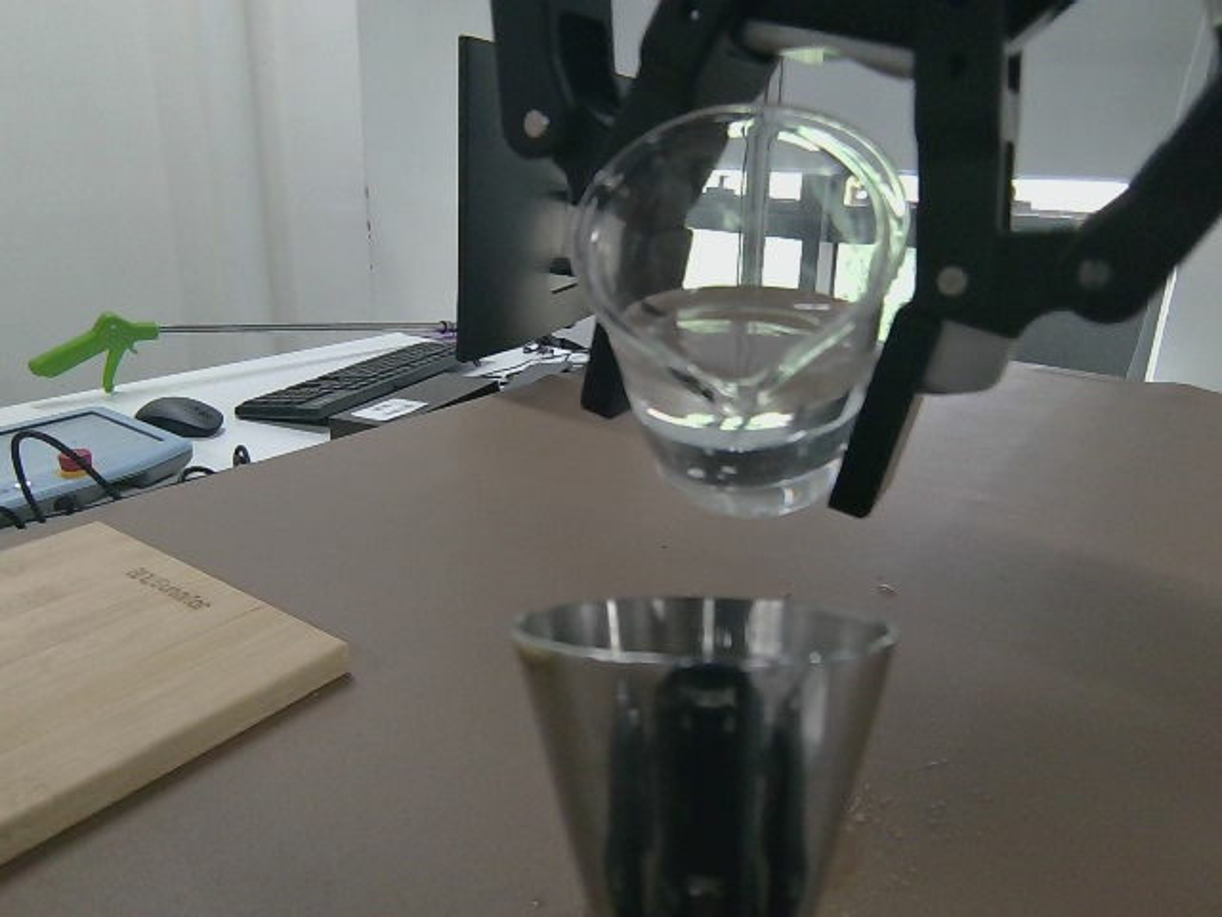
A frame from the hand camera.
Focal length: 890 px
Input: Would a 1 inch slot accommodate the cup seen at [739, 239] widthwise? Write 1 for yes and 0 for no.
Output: 0
